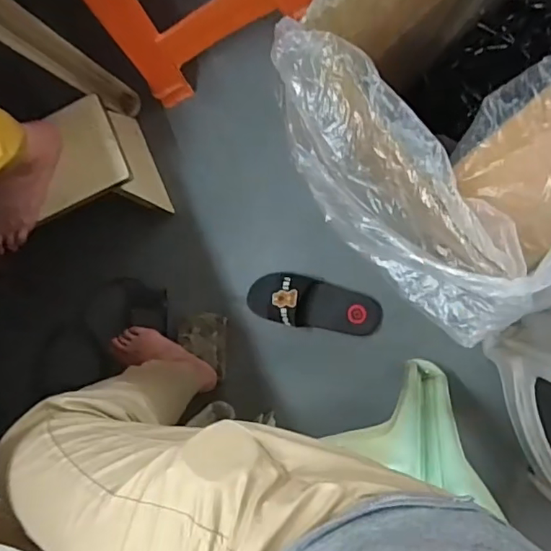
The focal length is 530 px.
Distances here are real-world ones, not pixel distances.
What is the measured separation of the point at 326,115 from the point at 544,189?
0.760 feet

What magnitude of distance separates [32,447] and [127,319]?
53.9cm

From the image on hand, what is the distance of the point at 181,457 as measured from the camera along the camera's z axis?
1.260ft

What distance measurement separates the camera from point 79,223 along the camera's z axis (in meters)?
0.942

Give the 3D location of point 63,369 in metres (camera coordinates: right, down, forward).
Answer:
(-0.388, 0.175, 1.004)

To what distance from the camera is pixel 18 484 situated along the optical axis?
492mm

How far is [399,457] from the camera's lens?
50.1 cm

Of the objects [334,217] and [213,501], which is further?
[334,217]

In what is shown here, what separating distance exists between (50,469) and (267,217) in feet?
2.128

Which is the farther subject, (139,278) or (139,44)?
(139,278)

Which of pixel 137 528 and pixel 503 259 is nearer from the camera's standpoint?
pixel 137 528

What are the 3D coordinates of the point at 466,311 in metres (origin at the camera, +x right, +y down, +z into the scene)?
(0.192, 0.036, 0.522)

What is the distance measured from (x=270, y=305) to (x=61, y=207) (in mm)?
376

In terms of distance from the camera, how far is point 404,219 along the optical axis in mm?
551

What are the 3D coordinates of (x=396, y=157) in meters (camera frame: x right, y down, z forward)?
(0.110, -0.106, 0.483)

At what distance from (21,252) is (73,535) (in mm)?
591

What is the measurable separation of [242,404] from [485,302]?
60.4 cm

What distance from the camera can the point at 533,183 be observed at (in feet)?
1.736

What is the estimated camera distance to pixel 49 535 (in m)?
0.455

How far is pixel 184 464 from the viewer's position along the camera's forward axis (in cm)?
37.9

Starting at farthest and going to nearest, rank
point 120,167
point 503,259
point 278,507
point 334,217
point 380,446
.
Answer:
point 120,167, point 334,217, point 380,446, point 503,259, point 278,507

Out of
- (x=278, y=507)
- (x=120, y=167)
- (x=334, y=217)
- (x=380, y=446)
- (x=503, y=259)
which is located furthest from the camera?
(x=120, y=167)

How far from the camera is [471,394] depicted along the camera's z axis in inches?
36.18
